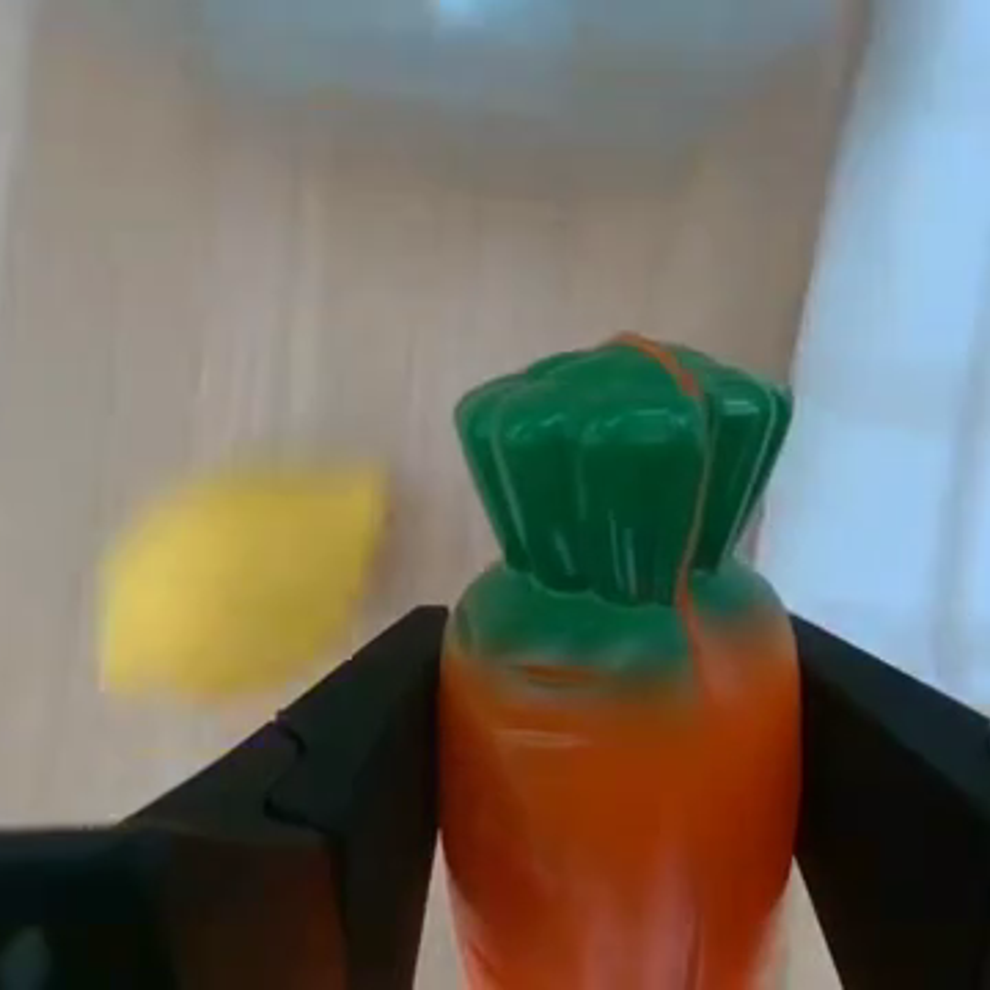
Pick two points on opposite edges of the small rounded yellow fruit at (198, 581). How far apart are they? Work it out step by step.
Physical size ≈ 4.9 cm
Endpoints: (100, 581), (367, 581)
Size in pixels = 367 - 100 = 267 px
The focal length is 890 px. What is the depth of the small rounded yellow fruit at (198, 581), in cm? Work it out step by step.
Depth = focal length · physical size / size in pixels = 890 · 4.9 / 267 = 16.3 cm
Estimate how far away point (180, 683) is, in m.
0.159
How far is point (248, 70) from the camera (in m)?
0.189
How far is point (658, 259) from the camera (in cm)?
19.3
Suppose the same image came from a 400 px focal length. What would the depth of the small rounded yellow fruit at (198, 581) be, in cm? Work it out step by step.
Depth = focal length · physical size / size in pixels = 400 · 4.9 / 267 = 7.3 cm
